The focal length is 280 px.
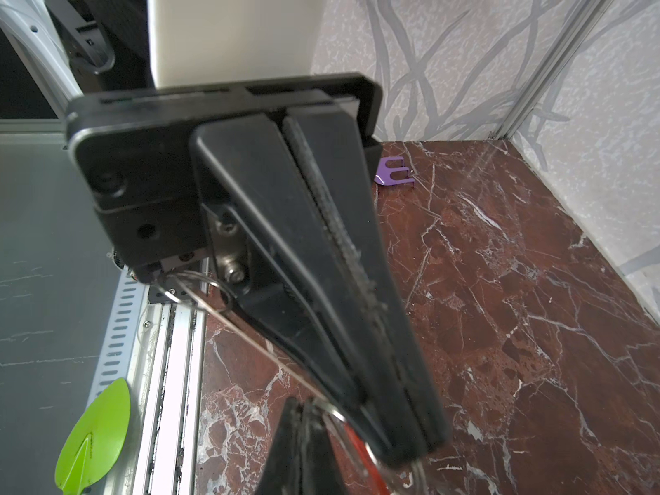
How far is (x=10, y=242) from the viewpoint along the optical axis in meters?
0.386

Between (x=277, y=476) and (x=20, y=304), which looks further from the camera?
(x=20, y=304)

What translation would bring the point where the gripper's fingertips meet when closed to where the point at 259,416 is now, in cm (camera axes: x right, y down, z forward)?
(-7.5, 14.1, 23.8)

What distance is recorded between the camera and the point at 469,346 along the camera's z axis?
0.431 m

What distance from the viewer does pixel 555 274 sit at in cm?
53.4

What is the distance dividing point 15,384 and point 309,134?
475mm

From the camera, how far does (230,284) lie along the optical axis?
0.308 ft

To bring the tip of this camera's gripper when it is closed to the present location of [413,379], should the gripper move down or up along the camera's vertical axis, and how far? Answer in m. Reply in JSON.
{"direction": "up", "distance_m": 0.027}

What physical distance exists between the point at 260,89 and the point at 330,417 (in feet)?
1.209

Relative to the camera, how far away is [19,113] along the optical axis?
0.521 metres

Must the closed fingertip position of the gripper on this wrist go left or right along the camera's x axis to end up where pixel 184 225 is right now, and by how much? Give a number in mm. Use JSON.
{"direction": "left", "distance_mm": 35}

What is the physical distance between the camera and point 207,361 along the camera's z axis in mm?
352

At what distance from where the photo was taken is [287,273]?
6.3 centimetres

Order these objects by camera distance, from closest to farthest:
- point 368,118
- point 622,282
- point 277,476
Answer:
point 277,476, point 368,118, point 622,282

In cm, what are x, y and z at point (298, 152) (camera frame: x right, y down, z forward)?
(-0.9, -2.4, 7.3)

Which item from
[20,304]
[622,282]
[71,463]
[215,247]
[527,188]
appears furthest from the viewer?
[527,188]

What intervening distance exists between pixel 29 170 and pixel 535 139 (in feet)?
3.573

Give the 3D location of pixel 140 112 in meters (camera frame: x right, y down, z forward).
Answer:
(-0.046, -0.031, 0.063)

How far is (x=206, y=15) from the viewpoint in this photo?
0.071 m

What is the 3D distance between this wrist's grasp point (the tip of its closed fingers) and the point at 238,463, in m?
0.289

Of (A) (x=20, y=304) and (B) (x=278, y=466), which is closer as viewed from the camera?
(B) (x=278, y=466)

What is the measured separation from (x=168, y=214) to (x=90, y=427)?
0.347m

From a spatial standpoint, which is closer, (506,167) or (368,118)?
(368,118)

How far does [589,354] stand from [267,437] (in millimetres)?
476

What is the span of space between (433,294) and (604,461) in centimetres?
25.6

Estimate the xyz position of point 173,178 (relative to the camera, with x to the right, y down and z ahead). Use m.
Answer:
(-0.043, -0.017, 0.072)

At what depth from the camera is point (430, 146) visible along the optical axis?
693 mm
